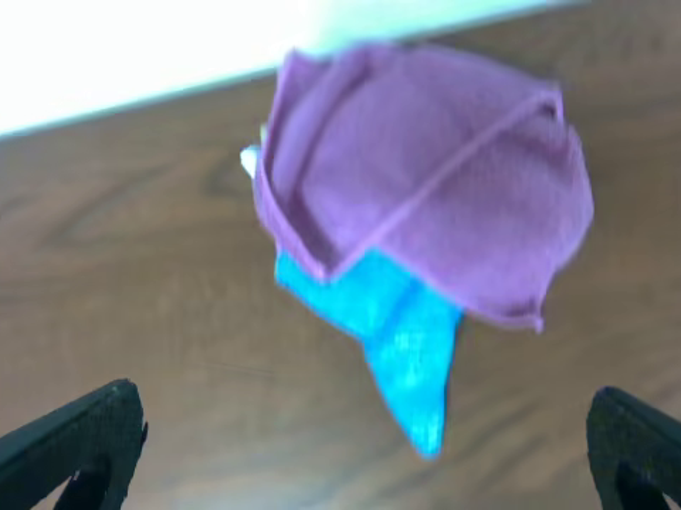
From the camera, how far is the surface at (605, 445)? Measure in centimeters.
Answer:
Around 8.7 centimeters.
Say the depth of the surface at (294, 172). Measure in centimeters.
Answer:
Around 26.9 centimeters.
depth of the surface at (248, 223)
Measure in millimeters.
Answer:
Around 358 millimeters.
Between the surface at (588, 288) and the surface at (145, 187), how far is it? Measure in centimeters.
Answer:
Around 34.5 centimeters.
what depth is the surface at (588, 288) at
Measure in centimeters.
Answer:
Around 30.9 centimeters.
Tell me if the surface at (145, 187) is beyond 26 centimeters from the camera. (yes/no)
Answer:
Yes.
